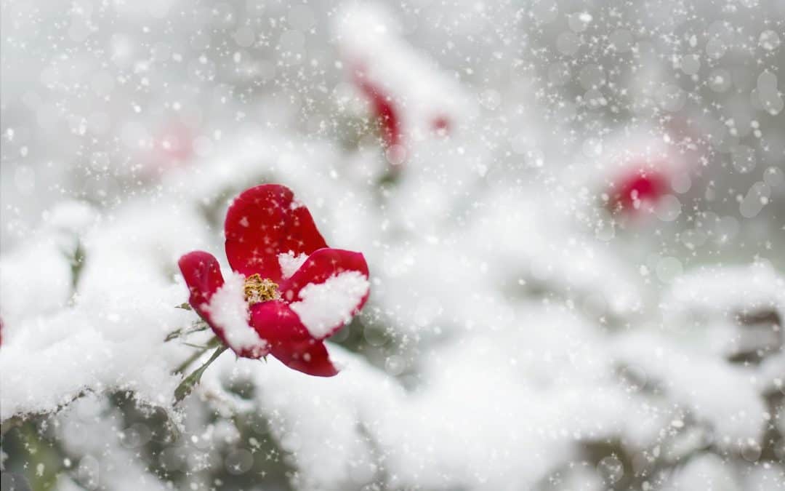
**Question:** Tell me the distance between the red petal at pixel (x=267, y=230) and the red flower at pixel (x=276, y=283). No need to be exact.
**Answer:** Straight line: 2 cm.

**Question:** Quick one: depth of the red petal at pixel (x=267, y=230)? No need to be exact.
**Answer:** The camera is 32 cm from the red petal at pixel (x=267, y=230).

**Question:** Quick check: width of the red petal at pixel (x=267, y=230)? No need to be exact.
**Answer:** It's about 3 cm across.

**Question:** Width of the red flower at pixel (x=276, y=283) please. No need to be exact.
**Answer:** Around 6 cm across.

